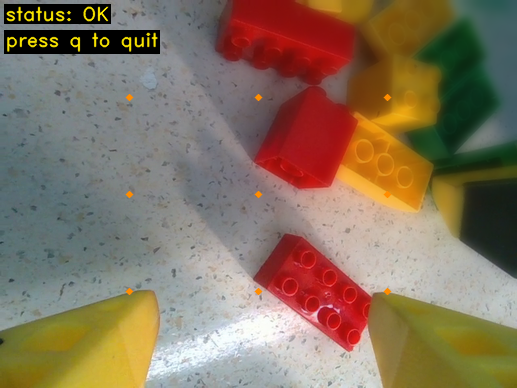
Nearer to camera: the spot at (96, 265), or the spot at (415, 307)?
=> the spot at (415, 307)
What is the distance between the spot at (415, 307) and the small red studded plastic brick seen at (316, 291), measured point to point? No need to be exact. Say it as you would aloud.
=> three inches
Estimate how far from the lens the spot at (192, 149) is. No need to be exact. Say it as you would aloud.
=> six inches
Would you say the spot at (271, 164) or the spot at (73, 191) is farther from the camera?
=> the spot at (271, 164)
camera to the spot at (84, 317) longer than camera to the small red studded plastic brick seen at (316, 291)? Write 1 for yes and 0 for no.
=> 0
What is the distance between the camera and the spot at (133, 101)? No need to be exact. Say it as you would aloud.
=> six inches
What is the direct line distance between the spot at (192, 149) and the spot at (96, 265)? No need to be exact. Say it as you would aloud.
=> three inches
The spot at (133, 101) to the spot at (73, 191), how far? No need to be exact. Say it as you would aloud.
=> two inches
